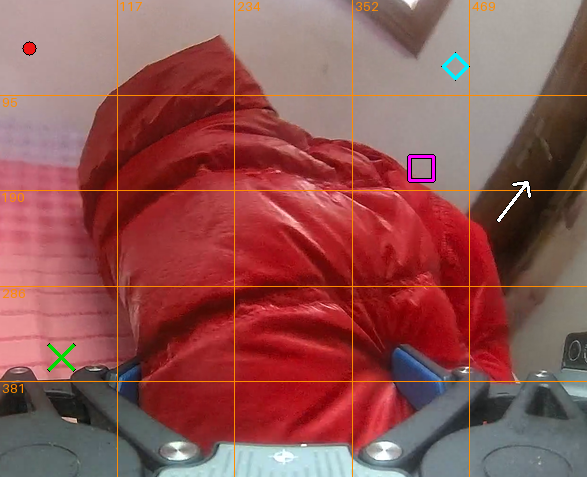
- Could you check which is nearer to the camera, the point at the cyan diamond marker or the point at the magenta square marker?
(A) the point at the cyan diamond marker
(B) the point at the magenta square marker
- A
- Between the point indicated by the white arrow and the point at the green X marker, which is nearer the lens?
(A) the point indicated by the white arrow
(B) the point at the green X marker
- B
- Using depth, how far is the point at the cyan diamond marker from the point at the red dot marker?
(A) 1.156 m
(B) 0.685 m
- B
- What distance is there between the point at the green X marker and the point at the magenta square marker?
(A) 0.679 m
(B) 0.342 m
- A
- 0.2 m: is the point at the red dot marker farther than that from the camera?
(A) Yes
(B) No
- A
